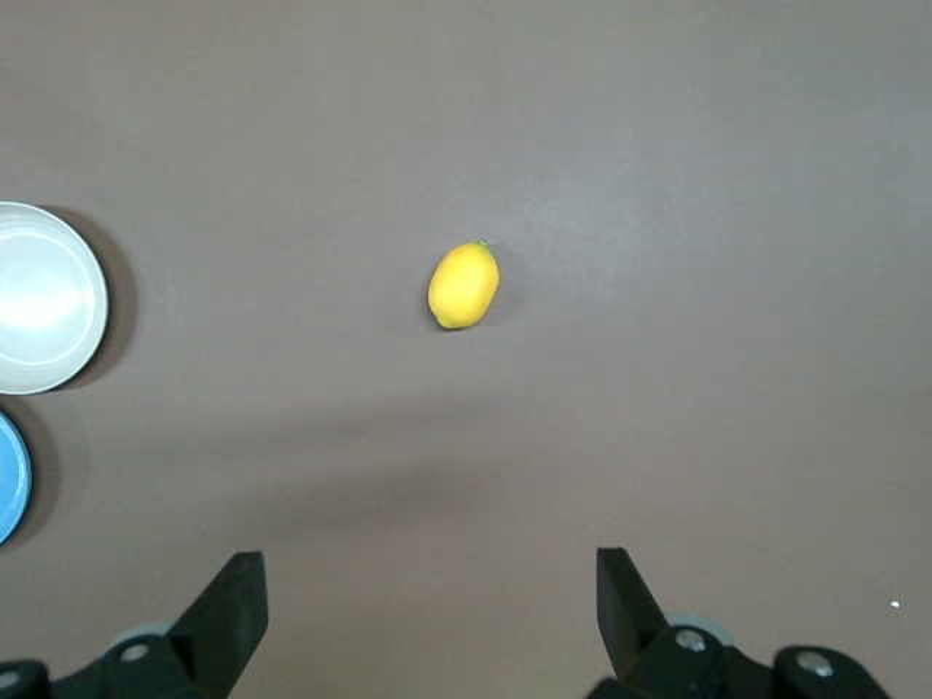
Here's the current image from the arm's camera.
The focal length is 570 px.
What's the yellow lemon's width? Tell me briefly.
Somewhere near 7.5 cm.

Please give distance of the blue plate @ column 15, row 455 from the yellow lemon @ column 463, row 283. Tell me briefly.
Somewhere around 50.7 cm.

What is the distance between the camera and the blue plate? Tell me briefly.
58.8 cm.

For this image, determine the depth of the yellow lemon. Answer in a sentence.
It's about 53.0 cm away.

